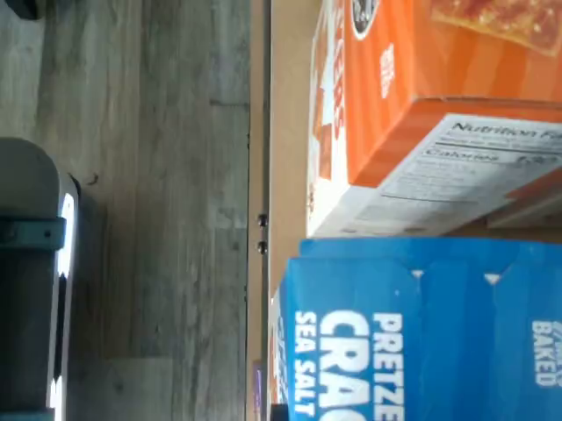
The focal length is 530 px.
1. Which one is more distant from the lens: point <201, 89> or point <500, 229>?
Probably point <201, 89>.
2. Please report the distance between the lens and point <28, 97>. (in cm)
Roughly 107.6 cm from the viewpoint.
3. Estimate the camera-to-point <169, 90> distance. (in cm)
Point <169, 90> sits about 110.7 cm away.
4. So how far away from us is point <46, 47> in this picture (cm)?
Somewhere near 110.3 cm.
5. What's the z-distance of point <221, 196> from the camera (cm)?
I'd estimate 106.9 cm.
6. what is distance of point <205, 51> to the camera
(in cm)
I'd say 113.2 cm.
